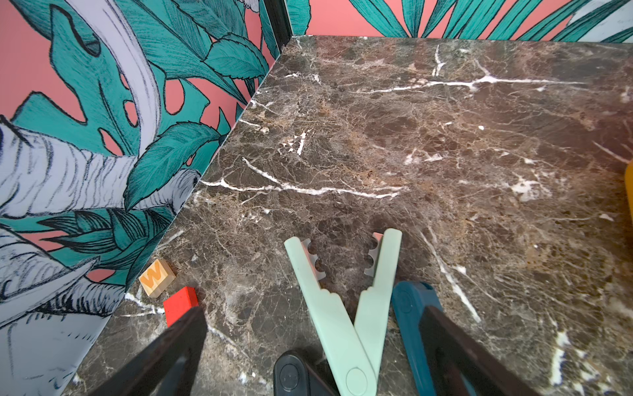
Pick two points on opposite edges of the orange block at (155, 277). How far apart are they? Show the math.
Physical span ≈ 3.3 cm
Edges: (146, 268), (166, 288)
Span in the image = √((166 − 146)² + (288 − 268)²) = 28 px
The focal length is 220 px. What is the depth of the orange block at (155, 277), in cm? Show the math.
Depth = focal length × physical span ÷ span in the image = 220 × 3.3 ÷ 28 = 25.9 cm
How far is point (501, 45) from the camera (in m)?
0.332
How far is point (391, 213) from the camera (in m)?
0.254
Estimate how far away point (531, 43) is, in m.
0.322
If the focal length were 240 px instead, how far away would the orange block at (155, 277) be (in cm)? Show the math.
Depth = focal length × physical span ÷ span in the image = 240 × 3.3 ÷ 28 = 28.3 cm
